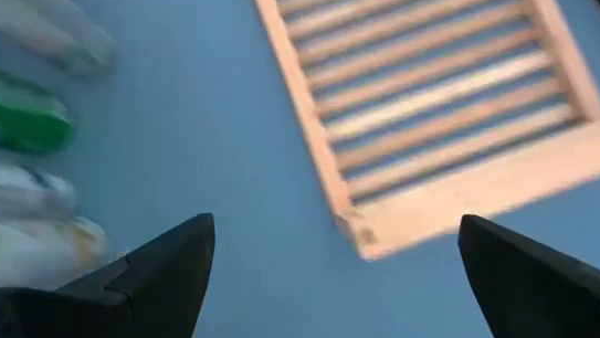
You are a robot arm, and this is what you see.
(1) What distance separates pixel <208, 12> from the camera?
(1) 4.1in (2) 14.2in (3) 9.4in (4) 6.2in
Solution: (2) 14.2in
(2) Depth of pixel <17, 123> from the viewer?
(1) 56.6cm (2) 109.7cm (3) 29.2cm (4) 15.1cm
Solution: (3) 29.2cm
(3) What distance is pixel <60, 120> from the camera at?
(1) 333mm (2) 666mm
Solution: (1) 333mm
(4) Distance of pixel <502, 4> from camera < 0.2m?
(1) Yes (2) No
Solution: (2) No
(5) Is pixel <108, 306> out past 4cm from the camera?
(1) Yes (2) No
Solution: (1) Yes
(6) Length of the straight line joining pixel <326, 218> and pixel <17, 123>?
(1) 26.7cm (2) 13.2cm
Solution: (1) 26.7cm
